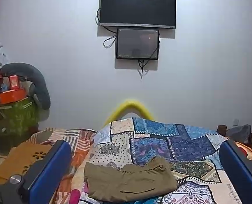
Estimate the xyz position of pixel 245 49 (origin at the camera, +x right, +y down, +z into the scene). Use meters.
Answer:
(1.345, -0.594, 1.633)

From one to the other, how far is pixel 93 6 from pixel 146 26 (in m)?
0.55

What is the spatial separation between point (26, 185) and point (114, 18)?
1.62 meters

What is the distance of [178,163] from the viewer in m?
0.64

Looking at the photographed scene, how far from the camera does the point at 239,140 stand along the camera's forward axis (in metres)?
1.56

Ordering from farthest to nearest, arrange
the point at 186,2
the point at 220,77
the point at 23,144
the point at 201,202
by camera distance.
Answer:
the point at 220,77 > the point at 186,2 > the point at 23,144 > the point at 201,202

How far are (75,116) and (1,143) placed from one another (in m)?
0.83

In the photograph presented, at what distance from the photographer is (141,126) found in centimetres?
99.1

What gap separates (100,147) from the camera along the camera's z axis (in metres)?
0.85

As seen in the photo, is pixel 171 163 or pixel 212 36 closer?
pixel 171 163

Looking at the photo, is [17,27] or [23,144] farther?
[17,27]

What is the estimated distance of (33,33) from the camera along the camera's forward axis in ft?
5.11

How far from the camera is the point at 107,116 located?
1.76 m

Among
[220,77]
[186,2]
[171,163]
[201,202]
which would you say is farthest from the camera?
[220,77]

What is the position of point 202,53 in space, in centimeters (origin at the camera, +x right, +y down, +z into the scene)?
(77.0, -48.6, 164.2)

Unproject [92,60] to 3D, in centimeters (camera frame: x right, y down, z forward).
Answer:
(-31.5, -38.8, 164.2)

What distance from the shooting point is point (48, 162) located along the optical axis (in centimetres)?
9.9

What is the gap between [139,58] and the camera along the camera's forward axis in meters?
1.58

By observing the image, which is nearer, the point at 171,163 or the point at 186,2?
the point at 171,163

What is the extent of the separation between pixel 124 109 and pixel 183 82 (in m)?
0.64

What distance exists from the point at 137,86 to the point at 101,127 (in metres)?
0.56

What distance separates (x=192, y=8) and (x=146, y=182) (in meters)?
1.67

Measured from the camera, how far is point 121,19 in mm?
1492
